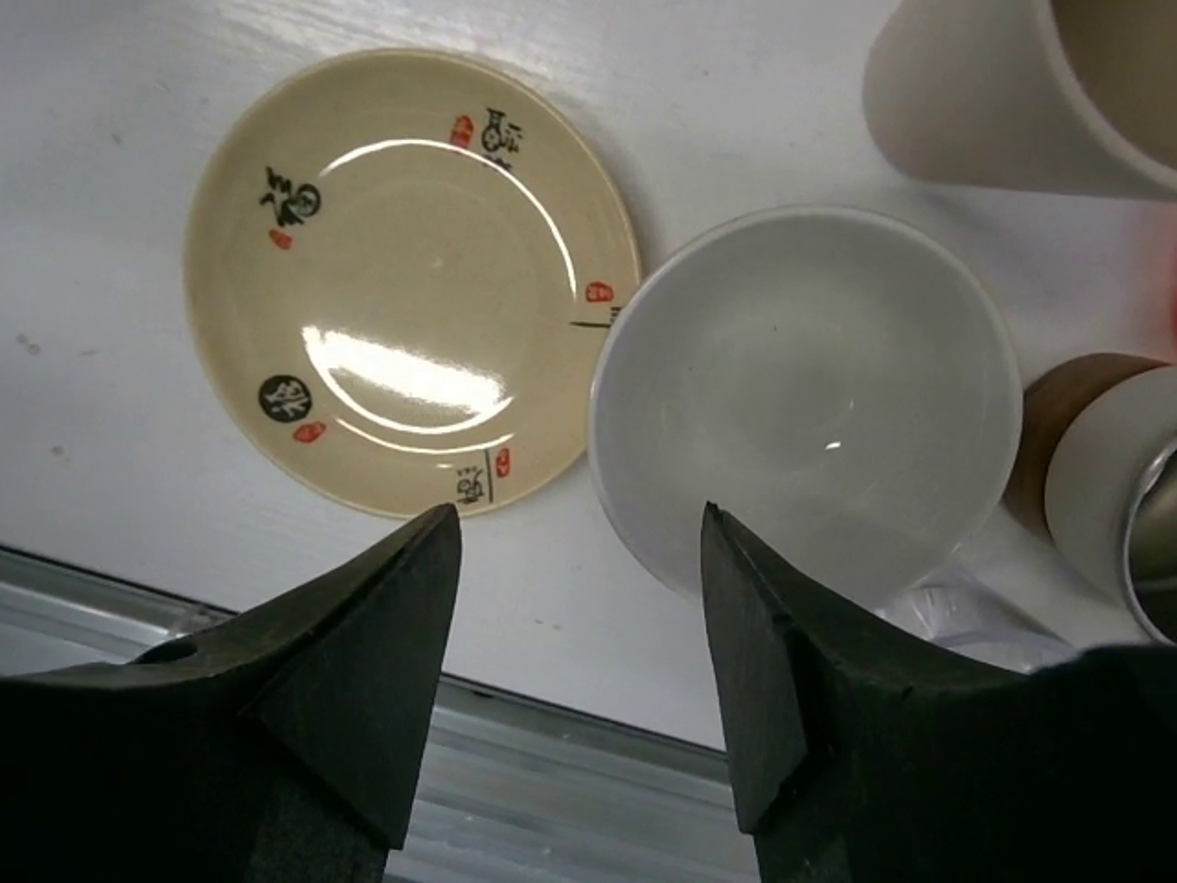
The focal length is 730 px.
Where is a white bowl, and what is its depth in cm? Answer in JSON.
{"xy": [811, 372], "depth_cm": 25.4}
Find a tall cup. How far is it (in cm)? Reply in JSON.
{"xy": [1049, 96], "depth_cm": 12.4}
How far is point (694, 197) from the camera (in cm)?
24.1
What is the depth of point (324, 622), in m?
0.087
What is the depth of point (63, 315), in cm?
26.2
